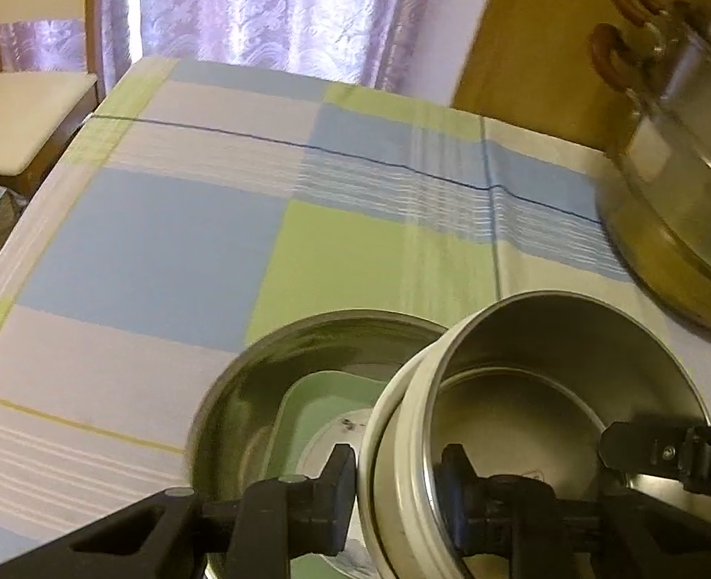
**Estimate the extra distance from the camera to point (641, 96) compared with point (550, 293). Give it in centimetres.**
20.9cm behind.

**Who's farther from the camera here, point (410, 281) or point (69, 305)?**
My answer is point (410, 281).

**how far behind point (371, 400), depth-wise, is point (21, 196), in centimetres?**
Just about 52.6cm.

